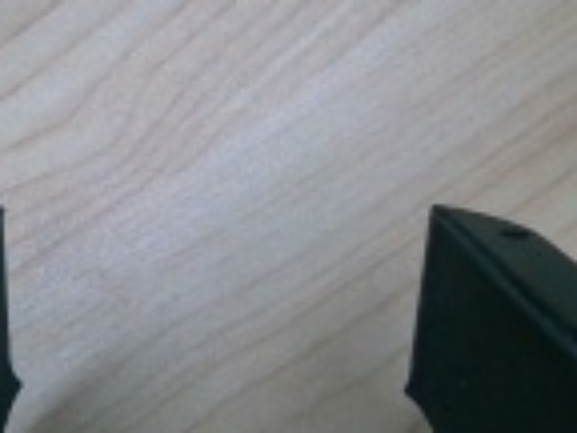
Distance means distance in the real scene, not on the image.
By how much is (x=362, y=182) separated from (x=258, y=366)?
0.105 feet

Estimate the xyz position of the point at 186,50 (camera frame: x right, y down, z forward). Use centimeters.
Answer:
(-1.7, -2.6, 13.9)

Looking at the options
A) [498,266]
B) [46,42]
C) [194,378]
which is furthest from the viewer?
[46,42]

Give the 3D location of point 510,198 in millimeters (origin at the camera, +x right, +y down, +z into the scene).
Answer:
(31, -2, 130)

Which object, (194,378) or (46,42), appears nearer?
(194,378)

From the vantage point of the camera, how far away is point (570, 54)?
0.143 meters

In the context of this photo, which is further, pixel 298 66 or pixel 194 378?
pixel 298 66

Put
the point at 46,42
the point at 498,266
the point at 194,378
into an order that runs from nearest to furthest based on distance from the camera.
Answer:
1. the point at 498,266
2. the point at 194,378
3. the point at 46,42

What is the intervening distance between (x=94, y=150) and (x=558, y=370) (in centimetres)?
7.7

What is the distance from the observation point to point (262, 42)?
141 mm

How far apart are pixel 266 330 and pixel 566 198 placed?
0.154 feet

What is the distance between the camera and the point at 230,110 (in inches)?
5.28

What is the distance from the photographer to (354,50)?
0.463 feet

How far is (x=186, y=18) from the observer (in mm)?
143

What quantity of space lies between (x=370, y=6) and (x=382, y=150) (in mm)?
28

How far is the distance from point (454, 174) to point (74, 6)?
0.067 m

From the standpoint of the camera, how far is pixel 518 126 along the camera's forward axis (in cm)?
13.6

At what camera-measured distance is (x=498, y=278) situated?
0.284 ft

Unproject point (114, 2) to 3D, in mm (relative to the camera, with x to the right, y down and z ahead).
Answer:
(-29, -36, 144)

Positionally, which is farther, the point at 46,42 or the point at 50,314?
the point at 46,42

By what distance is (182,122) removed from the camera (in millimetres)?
133

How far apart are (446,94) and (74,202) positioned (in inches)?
2.30

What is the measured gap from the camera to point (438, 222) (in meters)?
0.098
